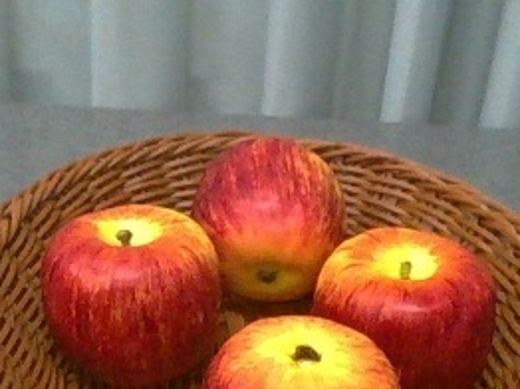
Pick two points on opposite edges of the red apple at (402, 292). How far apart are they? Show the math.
Actual span: about 7.0 cm
Edges: (351, 239), (481, 375)
Span in the image = sqrt((481 - 351)^2 + (375 - 239)^2) = 188 px
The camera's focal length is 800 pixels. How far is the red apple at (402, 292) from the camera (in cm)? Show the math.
Depth = focal length * actual span / span in the image = 800 * 7.0 / 188 = 29.8 cm
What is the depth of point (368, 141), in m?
0.610
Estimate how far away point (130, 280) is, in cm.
28.5
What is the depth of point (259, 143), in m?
0.357
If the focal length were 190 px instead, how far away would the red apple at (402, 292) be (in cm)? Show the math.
Depth = focal length * actual span / span in the image = 190 * 7.0 / 188 = 7.1 cm
